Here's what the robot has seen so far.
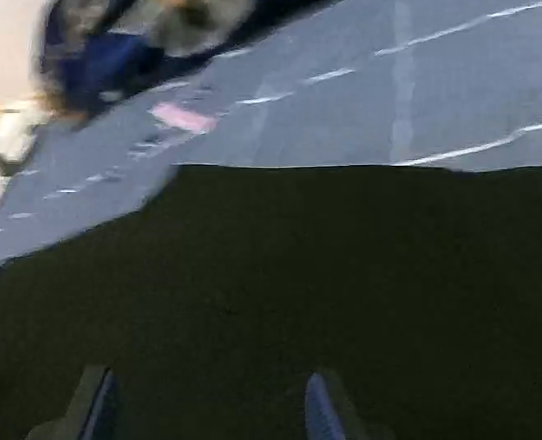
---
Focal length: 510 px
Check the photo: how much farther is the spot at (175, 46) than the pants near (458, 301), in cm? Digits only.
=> 29.8
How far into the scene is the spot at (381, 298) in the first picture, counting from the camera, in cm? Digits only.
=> 20.8
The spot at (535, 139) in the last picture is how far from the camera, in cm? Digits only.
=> 22.2
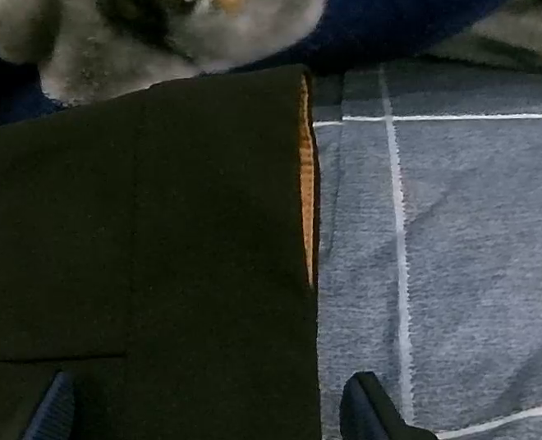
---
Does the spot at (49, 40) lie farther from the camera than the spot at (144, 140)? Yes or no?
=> Yes.
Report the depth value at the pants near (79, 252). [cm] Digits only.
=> 13.3
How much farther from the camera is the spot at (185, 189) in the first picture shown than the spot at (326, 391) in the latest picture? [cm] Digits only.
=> 23.8
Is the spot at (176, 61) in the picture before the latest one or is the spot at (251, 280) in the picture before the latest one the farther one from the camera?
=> spot at (176, 61) in the picture before the latest one
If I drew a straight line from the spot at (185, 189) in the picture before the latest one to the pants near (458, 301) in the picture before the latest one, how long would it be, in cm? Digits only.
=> 22.7
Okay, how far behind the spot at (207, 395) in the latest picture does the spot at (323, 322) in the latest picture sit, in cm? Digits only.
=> 3.8
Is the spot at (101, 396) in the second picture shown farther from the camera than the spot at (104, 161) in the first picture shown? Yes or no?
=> No.
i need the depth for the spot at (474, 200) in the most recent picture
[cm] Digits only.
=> 15.9
